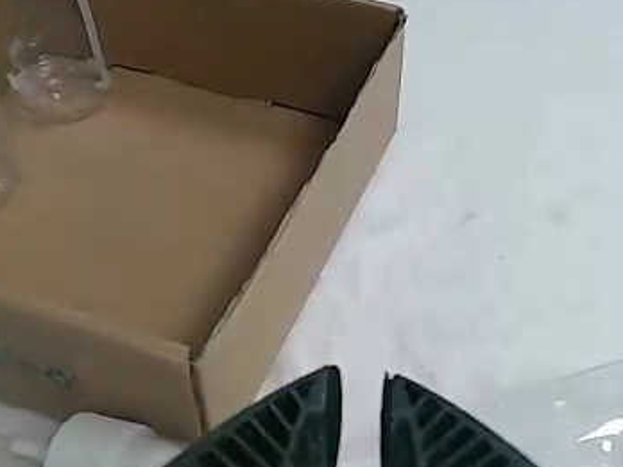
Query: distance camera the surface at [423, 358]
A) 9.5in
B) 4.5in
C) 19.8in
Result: A)
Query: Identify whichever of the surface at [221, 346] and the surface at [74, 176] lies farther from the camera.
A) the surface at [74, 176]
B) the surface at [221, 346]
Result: A)
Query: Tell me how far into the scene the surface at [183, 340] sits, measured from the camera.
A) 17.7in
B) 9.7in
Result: B)
